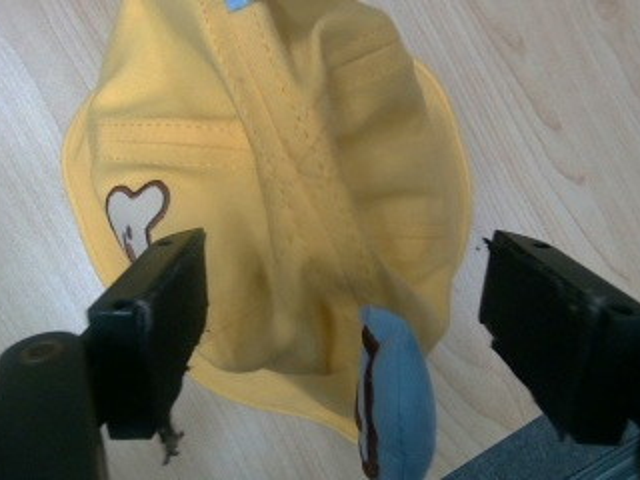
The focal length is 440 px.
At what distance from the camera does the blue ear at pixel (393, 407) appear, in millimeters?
approximately 91 mm
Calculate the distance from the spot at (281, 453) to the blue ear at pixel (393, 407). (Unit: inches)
approximately 6.4 in
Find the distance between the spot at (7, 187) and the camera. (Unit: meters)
approximately 0.200 m
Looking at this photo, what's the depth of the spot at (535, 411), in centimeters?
approximately 25.5 cm
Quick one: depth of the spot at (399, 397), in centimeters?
approximately 9.0 cm
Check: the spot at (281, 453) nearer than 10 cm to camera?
no
